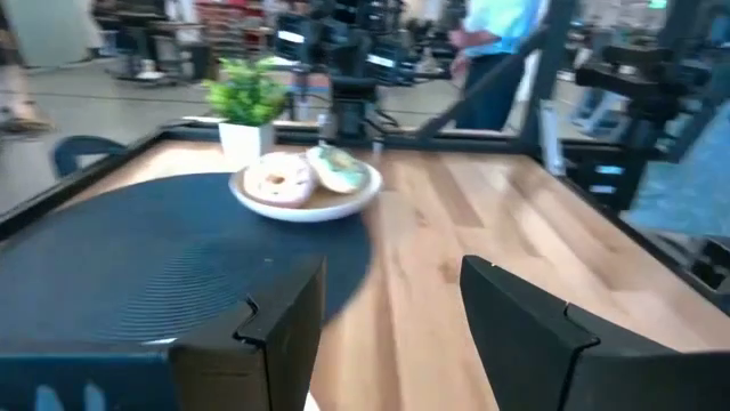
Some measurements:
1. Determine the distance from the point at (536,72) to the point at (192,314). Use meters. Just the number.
0.70
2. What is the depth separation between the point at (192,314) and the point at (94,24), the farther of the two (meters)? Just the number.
4.27
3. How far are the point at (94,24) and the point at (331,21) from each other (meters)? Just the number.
5.65
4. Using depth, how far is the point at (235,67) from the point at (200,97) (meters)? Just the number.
4.37
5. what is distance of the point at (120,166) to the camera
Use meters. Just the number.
0.59
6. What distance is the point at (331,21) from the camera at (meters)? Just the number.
0.53
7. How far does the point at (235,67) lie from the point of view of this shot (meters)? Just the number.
0.57
